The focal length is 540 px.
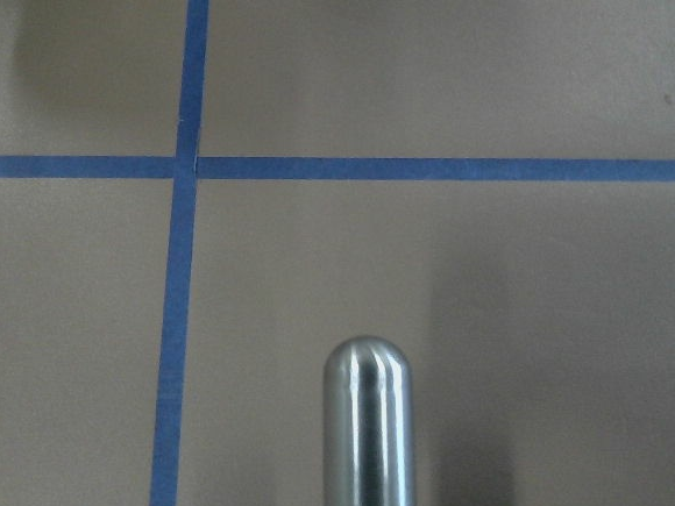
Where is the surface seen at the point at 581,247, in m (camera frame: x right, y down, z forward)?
(0.099, -0.002, 0.221)

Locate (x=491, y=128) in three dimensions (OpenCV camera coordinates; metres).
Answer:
(0.066, -0.053, 0.231)

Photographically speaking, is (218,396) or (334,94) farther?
(334,94)

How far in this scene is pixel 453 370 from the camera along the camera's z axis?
0.211m

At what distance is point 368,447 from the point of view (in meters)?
0.166

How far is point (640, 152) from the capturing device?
0.750 ft

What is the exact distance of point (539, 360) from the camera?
0.694 ft

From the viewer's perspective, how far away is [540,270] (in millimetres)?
219

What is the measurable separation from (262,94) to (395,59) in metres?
0.060

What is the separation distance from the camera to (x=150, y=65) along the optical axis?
0.238m

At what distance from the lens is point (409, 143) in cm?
23.0

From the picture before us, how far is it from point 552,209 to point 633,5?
0.344 ft

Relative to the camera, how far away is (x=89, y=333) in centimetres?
21.4

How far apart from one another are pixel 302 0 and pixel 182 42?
0.057 meters

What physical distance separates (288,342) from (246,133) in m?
0.091

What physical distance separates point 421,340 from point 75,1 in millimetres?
215

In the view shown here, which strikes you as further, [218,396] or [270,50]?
[270,50]

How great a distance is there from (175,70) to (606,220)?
194 millimetres

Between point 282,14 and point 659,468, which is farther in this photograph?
point 282,14

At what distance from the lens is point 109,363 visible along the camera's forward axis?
21.2cm

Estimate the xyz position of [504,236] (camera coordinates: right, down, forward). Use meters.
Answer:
(0.068, -0.007, 0.222)
